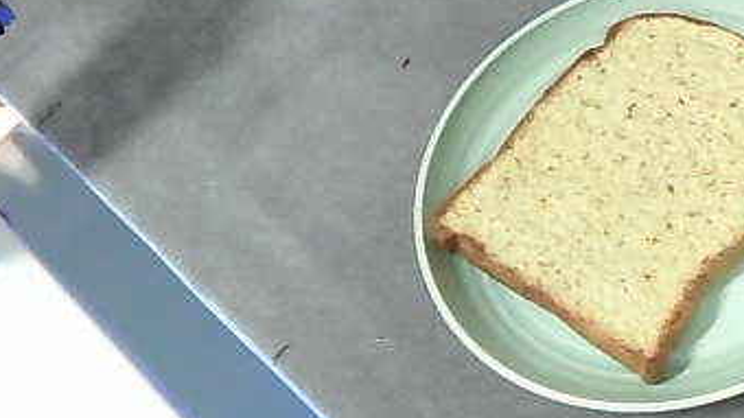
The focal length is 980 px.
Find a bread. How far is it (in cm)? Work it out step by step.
Pixel: (633, 182)
Endpoints: (541, 306), (734, 32)
Span in pixels = √((734 − 541)² + (306 − 32)²) = 335 px
Physical span ≈ 14.3 cm
Distance = focal length × physical span ÷ span in pixels = 980 × 14.3 ÷ 335 = 41.8 cm
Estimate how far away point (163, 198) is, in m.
0.501
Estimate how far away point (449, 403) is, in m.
0.415
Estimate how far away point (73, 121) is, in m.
0.539
